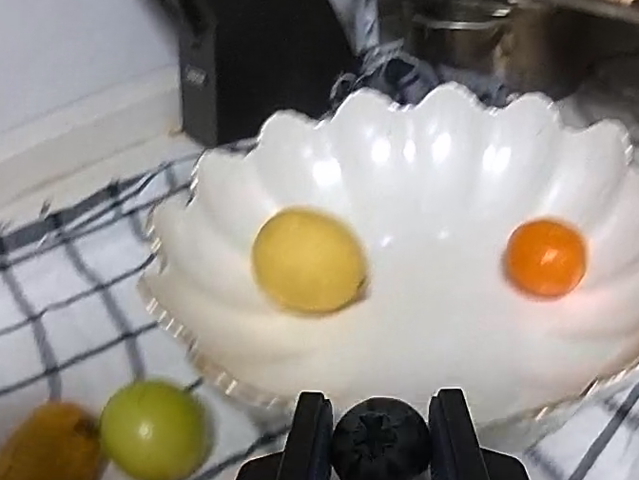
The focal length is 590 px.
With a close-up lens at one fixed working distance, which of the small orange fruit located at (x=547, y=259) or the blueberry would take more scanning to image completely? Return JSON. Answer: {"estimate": "the small orange fruit"}
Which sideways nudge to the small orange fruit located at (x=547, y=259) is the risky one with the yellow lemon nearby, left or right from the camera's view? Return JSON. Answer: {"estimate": "left"}
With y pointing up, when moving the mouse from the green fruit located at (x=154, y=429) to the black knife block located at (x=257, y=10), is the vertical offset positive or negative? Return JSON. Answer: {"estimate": "positive"}
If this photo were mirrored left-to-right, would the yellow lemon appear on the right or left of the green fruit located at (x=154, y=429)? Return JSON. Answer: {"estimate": "left"}
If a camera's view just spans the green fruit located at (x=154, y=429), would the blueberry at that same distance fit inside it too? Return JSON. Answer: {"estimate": "yes"}
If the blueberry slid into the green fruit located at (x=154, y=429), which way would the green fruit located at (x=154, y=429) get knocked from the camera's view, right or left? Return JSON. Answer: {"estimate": "left"}
